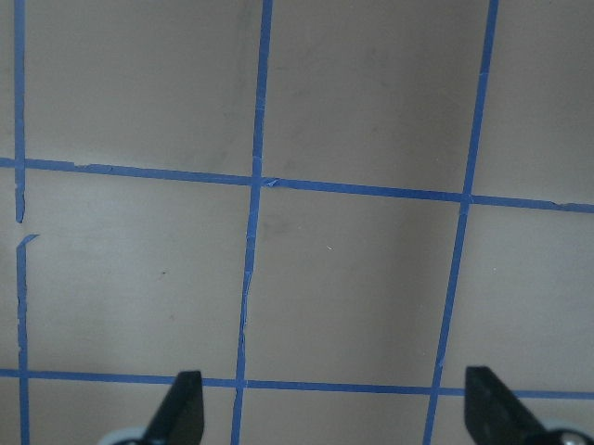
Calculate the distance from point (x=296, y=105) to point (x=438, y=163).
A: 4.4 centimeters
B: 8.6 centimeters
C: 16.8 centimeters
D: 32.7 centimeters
C
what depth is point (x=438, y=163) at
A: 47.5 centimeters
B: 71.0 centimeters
A
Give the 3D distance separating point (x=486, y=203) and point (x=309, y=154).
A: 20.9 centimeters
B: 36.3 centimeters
A
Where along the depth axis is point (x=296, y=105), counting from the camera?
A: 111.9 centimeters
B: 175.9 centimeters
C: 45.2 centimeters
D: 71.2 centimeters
C
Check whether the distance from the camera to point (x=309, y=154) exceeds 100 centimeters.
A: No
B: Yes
A
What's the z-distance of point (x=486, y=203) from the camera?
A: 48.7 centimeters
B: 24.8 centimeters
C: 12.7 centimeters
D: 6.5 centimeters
A
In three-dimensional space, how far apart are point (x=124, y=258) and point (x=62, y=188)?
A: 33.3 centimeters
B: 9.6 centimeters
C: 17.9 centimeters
B
